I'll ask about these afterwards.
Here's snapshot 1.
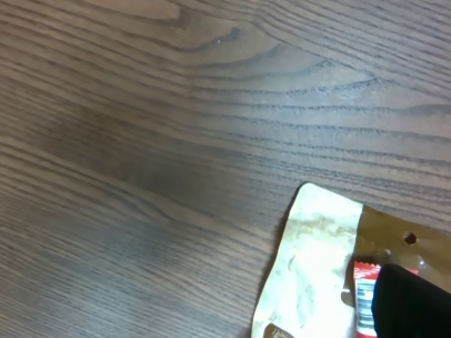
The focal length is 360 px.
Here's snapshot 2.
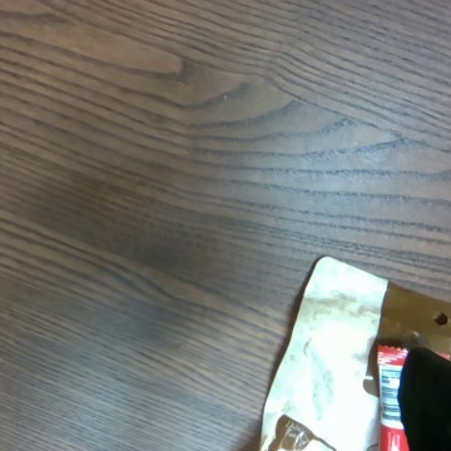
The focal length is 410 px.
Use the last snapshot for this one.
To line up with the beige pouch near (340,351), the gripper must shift right.
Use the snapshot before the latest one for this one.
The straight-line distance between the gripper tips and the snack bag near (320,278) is 7.3 in.
